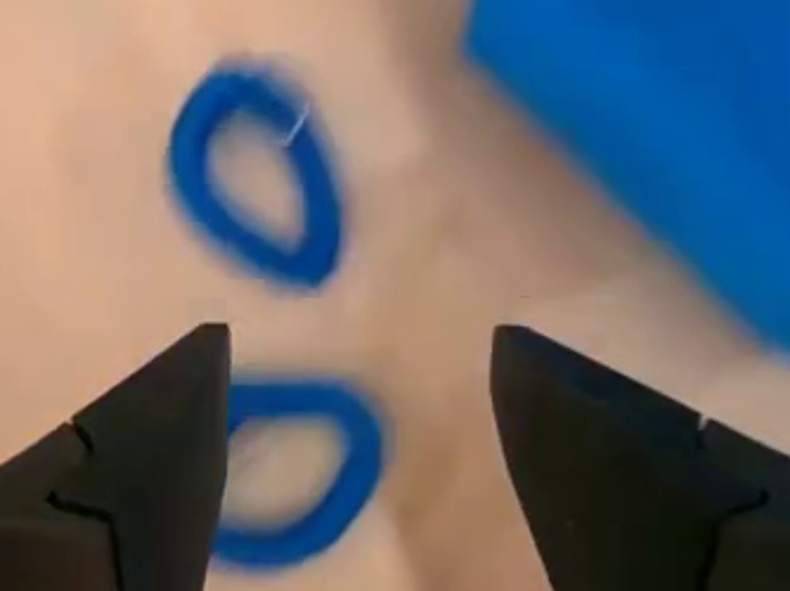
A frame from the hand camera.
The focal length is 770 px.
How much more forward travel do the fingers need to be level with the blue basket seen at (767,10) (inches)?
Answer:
5.2 in ahead.
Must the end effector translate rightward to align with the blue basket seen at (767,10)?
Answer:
yes
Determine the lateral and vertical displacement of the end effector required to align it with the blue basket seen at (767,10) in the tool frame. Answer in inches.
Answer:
Move the gripper 4.8 in right and 1.5 in up.
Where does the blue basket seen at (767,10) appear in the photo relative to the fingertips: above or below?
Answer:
The blue basket seen at (767,10) appears above the fingertips in the photo.
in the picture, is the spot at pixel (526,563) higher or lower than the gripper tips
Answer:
In the picture, the spot at pixel (526,563) appears lower than the gripper tips.
